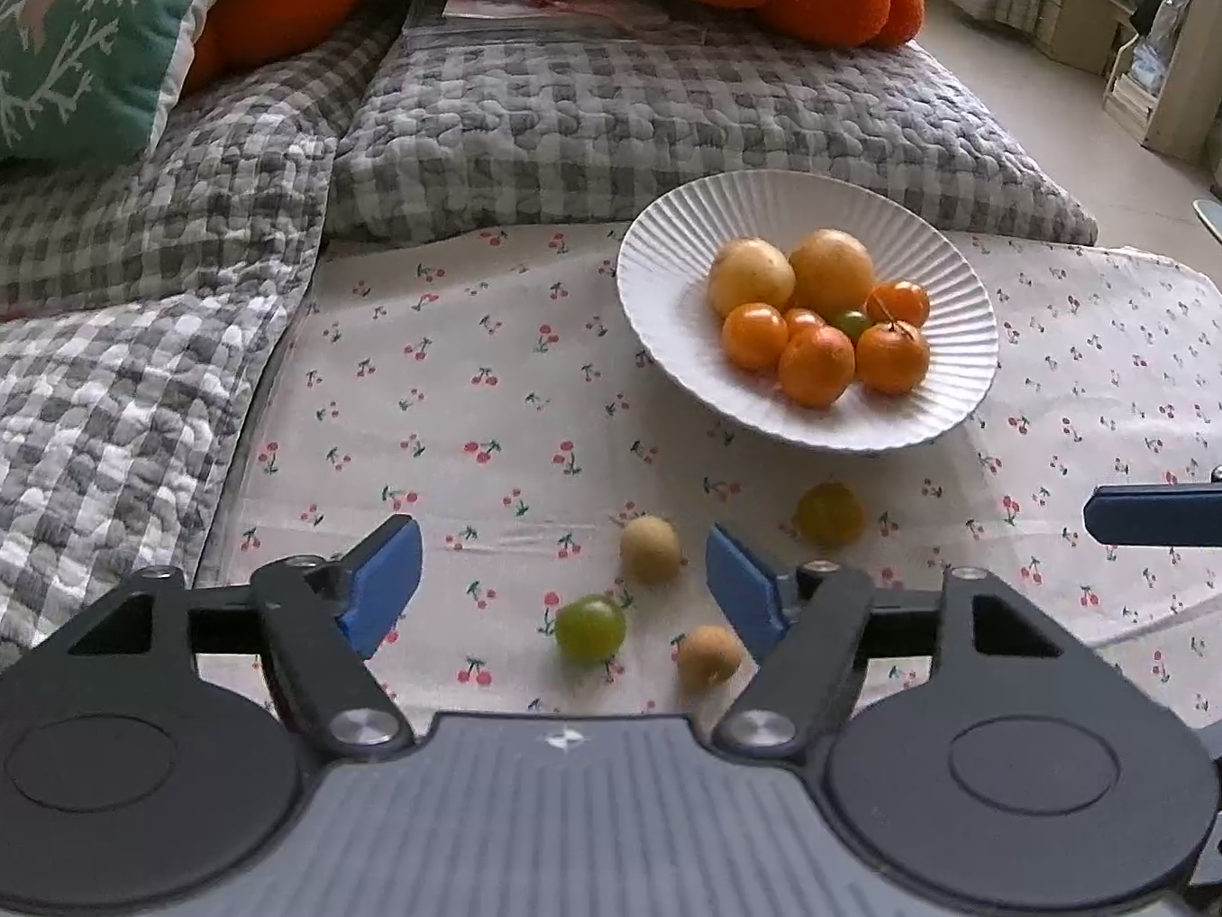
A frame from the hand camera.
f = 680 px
Moving the green pillow seen at (80, 22) the greatest distance sideways to touch a side border, which border, right or left, would it touch? Answer: right
Rotate the picture so its right edge becomes the top. Is the yellow-green fruit seen at (828, 514) now below or above the green grape seen at (589, 628)? Answer: above
If this photo were rotated 180 degrees, which side would the green pillow seen at (80, 22) be on, right or left? Answer: right
